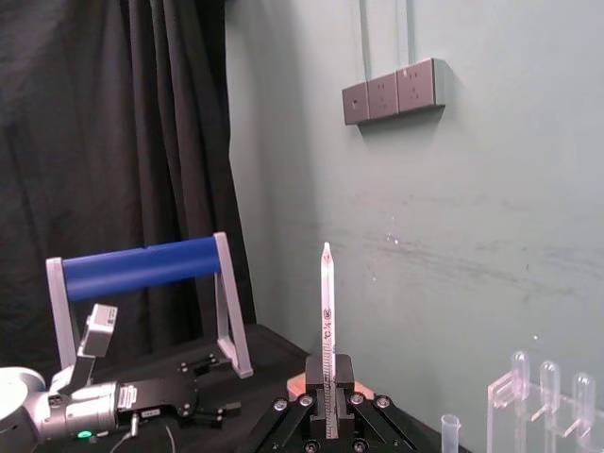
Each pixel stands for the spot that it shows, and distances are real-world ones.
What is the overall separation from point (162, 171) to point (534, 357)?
1.061 m

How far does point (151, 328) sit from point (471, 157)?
104.1cm

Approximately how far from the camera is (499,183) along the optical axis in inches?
26.24

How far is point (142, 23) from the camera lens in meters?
1.081

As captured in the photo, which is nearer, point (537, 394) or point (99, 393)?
point (537, 394)

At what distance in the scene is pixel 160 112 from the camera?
1.061 meters

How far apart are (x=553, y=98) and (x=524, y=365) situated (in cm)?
45.9

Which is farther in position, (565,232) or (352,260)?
(352,260)

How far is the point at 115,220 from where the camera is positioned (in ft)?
3.937

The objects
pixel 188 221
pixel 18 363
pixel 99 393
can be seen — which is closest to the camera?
pixel 99 393

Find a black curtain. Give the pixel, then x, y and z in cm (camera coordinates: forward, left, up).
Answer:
[112,142], at (117.3, 61.3, 28.8)

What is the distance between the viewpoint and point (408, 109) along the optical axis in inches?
29.73

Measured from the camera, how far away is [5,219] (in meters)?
1.146

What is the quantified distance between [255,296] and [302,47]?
1015 millimetres

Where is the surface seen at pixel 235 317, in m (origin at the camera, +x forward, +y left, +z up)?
(0.722, 0.137, -0.165)

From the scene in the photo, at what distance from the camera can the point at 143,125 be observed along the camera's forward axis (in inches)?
43.30

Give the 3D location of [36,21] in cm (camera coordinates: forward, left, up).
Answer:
(110.7, 80.8, 63.4)

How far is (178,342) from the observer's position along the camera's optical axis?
3.943ft
